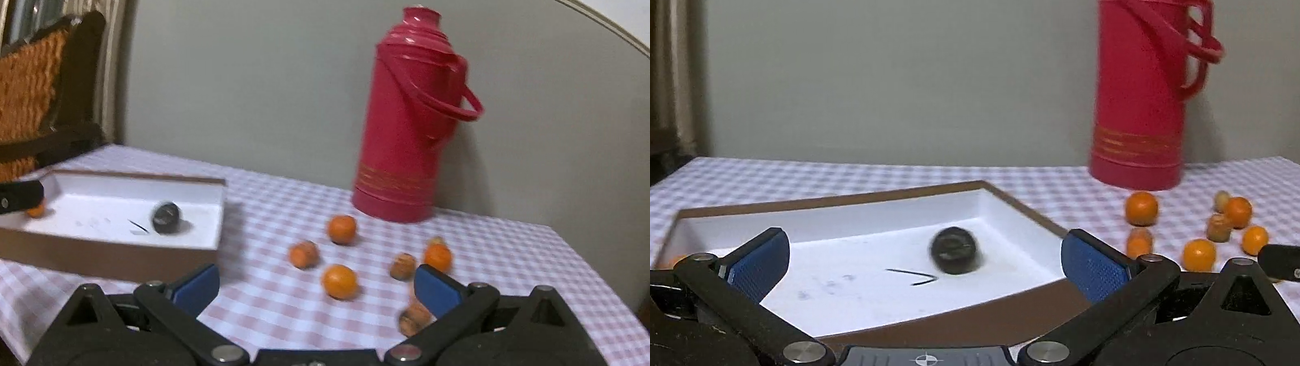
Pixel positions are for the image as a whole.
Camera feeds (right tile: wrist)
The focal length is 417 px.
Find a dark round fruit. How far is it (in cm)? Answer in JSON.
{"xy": [953, 250], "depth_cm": 34.4}
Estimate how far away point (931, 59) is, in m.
0.671
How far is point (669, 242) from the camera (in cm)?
29.2
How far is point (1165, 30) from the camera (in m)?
0.448
